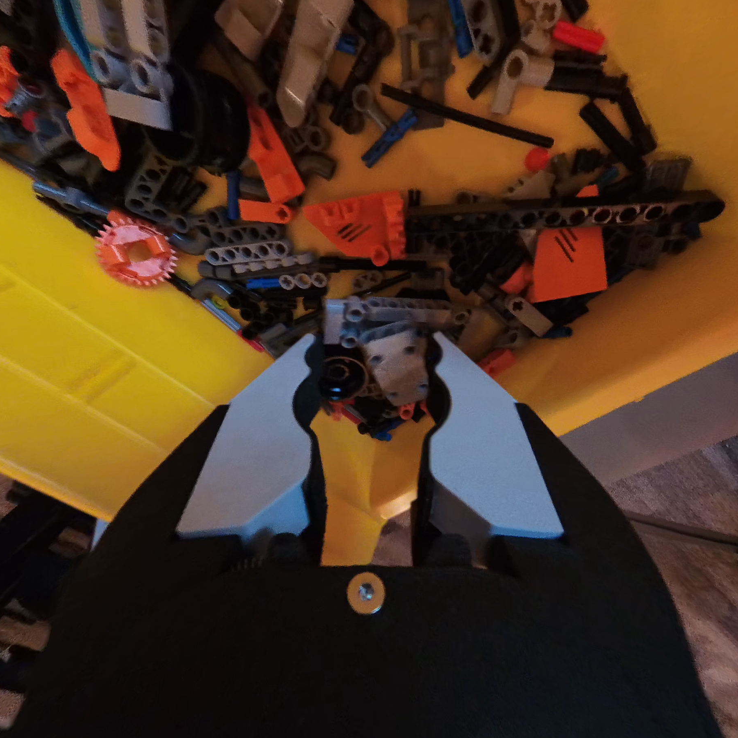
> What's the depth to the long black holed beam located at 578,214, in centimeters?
11.4 cm, roughly.
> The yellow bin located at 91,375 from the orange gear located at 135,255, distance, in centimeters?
Just about 6.3 cm.
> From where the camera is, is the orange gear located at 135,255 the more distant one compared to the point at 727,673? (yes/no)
No.
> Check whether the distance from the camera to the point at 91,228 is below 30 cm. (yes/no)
Yes.
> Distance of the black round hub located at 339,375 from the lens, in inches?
Its depth is about 5.9 in.
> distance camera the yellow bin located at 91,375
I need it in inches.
Maybe 4.9 in.
